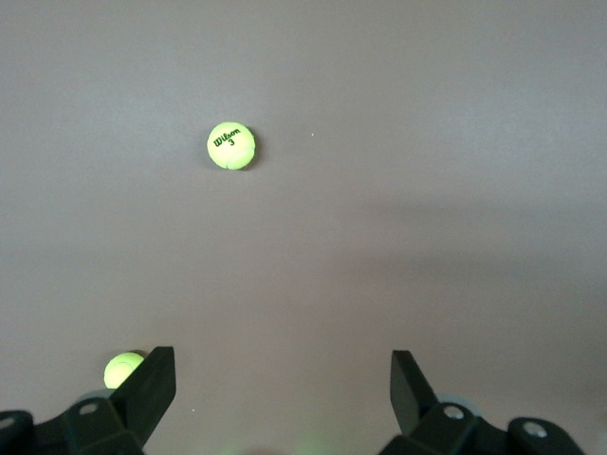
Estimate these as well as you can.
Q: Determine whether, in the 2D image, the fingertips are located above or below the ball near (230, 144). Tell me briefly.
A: In the 2D image, the fingertips are below the ball near (230, 144).
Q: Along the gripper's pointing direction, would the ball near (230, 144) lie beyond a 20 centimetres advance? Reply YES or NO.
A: YES
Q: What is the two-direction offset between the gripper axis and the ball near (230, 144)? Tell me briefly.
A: Shift it 9.7 centimetres left and 15.3 centimetres up.
